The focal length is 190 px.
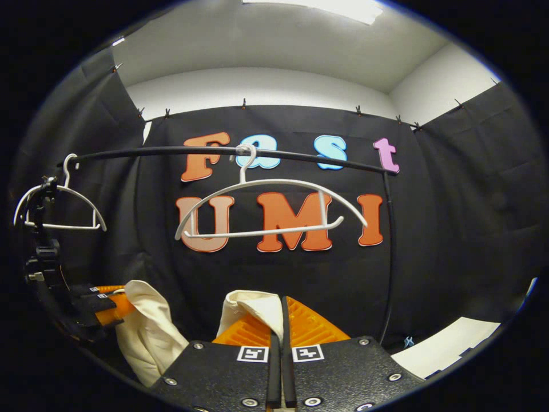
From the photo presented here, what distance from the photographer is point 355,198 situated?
97.0 centimetres

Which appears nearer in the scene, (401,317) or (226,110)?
(401,317)

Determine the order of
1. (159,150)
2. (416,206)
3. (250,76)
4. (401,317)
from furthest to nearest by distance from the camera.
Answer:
(250,76) → (416,206) → (401,317) → (159,150)

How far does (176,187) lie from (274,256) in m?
0.677

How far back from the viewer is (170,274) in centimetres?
81.1

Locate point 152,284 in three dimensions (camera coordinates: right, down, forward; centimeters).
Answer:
(-64.2, 45.8, 72.2)

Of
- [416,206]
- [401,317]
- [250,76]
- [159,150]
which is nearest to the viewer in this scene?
[159,150]

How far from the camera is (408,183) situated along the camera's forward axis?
3.366 ft

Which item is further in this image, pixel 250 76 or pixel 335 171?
pixel 250 76

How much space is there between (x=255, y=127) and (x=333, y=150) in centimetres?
49.8

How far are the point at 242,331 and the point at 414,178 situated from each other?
144.6 centimetres

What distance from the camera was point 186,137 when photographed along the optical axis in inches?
38.66

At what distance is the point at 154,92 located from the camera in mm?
1033

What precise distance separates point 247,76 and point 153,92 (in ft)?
3.404

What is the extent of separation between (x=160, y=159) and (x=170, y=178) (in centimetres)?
16.2

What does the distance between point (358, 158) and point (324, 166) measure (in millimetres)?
253

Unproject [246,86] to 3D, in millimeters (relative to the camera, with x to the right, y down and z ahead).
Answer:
(-296, -1417, 1523)

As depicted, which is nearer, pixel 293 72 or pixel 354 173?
pixel 354 173

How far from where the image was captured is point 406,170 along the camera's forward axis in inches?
41.27

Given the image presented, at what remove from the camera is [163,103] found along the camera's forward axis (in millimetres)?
1080

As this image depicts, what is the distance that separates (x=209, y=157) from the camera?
96.5cm

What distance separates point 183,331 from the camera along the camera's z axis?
0.708 meters

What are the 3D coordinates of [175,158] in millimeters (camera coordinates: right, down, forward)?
(-583, -324, 943)
